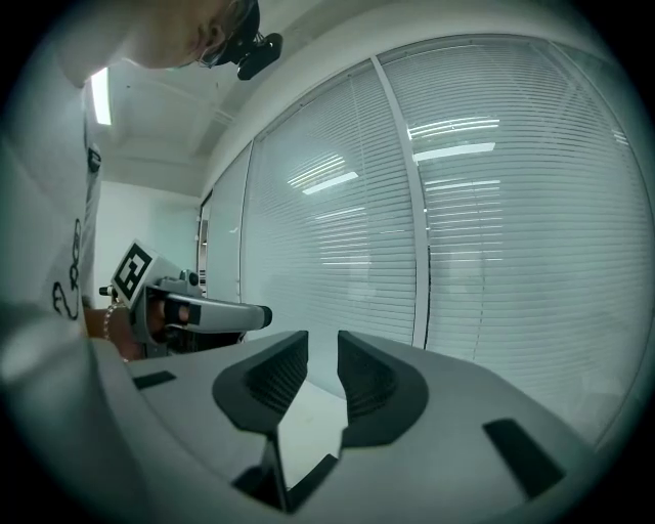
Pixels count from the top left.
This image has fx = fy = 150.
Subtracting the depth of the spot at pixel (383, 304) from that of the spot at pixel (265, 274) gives 366 mm.
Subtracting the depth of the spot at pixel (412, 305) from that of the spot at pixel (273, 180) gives 427 mm.
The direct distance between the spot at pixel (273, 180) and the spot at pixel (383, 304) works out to 887 mm.
